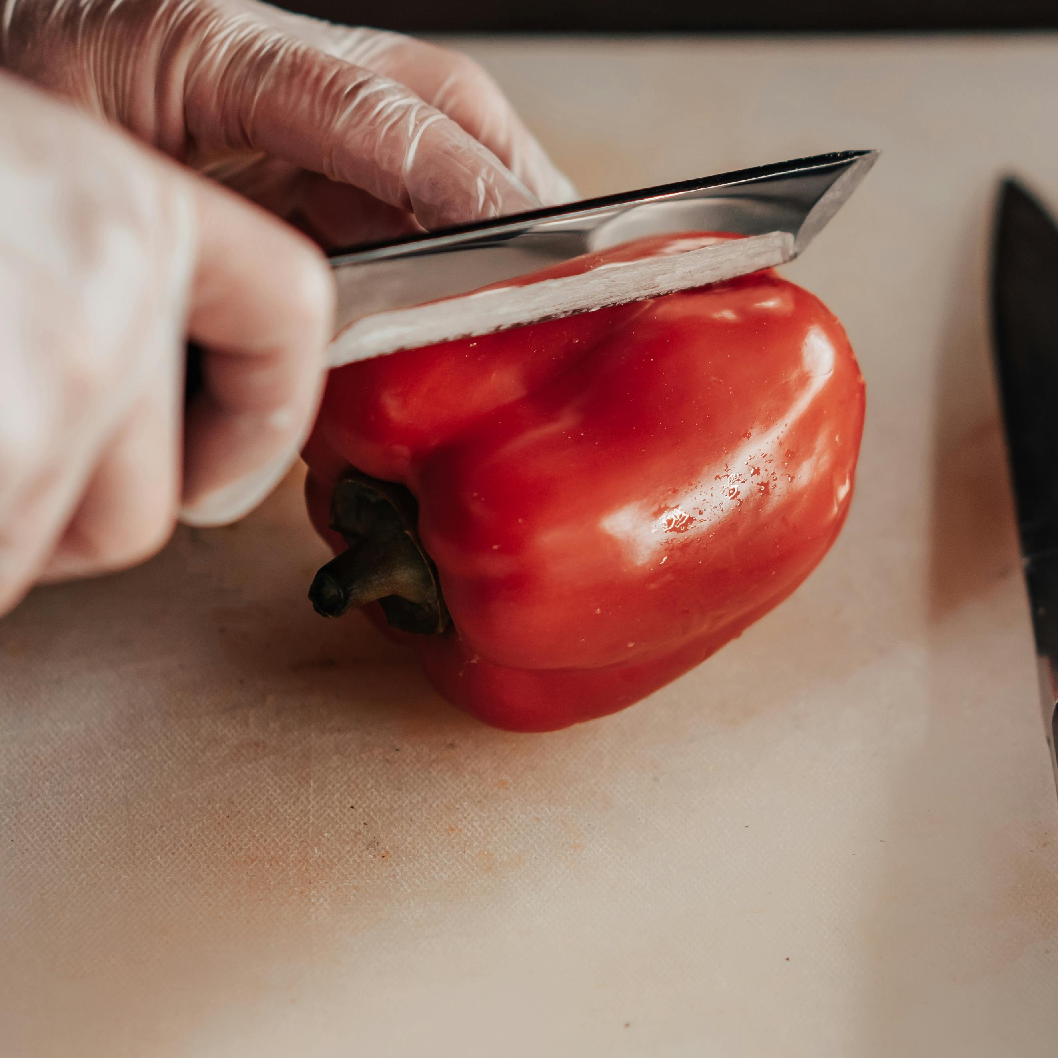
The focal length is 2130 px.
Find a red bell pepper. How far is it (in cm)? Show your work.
Pixel: (588, 489)
Edges: (314, 589), (861, 393)
Size in the image = √((861 - 314)² + (589 - 393)²) = 581 px
True size ≈ 10.6 cm
Depth = focal length × true size / size in the image = 2130 × 10.6 / 581 = 38.9 cm
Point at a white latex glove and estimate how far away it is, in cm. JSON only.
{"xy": [226, 88], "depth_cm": 41.3}
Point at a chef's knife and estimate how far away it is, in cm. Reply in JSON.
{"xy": [434, 294], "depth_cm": 35.7}
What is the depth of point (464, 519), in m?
0.379
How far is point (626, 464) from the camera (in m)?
0.380
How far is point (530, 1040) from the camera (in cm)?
37.5
